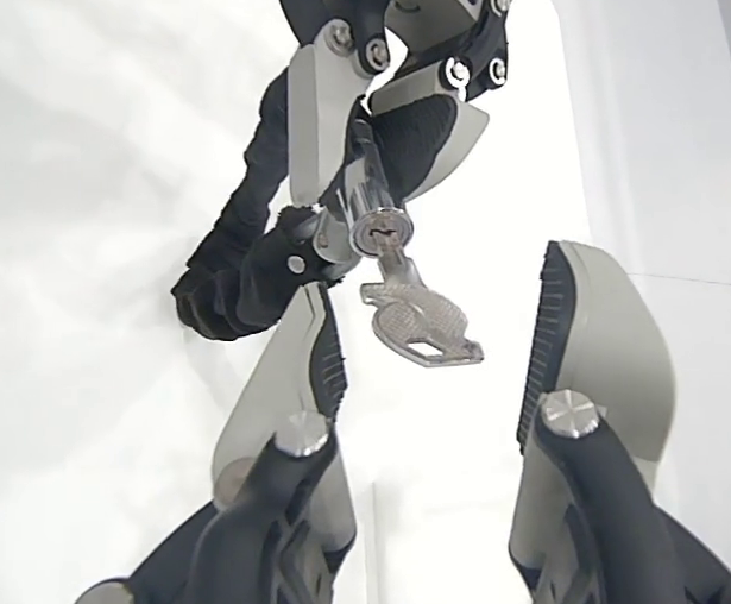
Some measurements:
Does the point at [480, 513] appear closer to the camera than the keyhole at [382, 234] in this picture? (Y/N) N
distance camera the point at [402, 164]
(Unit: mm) 189 millimeters or so.
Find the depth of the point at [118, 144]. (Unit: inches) It's 17.3 inches away.
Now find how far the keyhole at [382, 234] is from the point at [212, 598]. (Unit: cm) I get 11.4 centimeters.
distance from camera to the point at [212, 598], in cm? Maybe 6.7 centimeters.
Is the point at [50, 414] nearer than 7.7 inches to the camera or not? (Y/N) N
